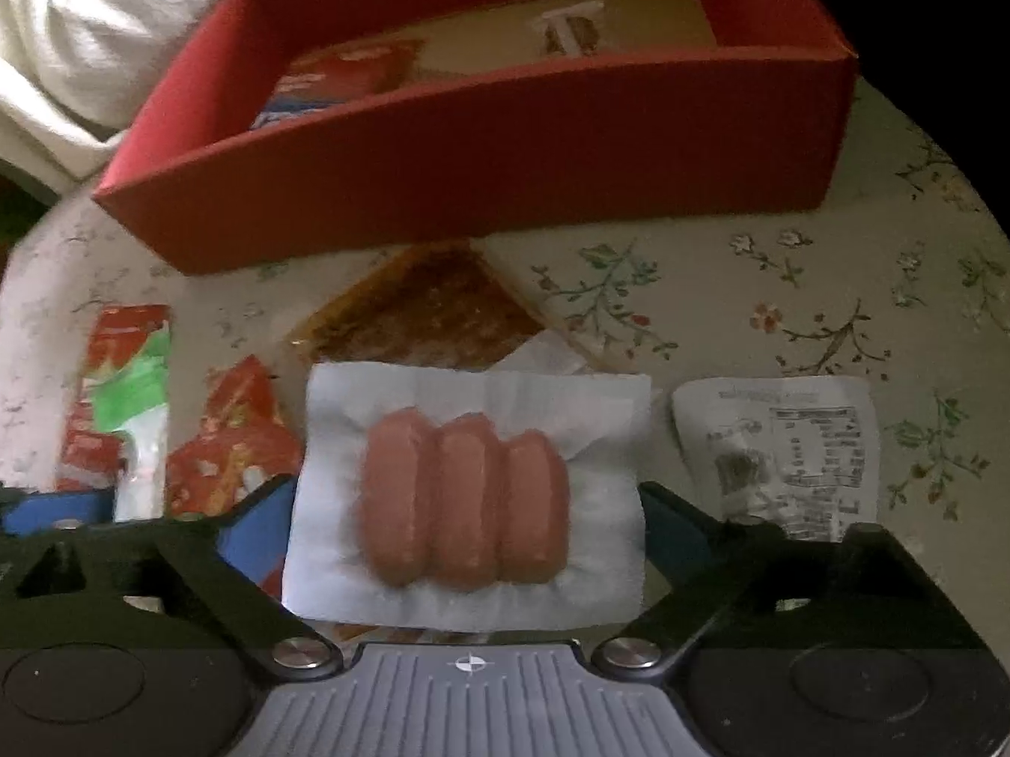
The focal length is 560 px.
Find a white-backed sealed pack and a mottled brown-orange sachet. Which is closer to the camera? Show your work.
White-backed sealed pack: pixel (467, 505), depth ≈ 12.5 cm
Mottled brown-orange sachet: pixel (426, 308), depth ≈ 20.5 cm
Compare the depths: 12.5 < 20.5
Answer: white-backed sealed pack
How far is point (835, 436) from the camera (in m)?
0.157
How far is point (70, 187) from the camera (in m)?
0.366
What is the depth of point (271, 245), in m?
0.234
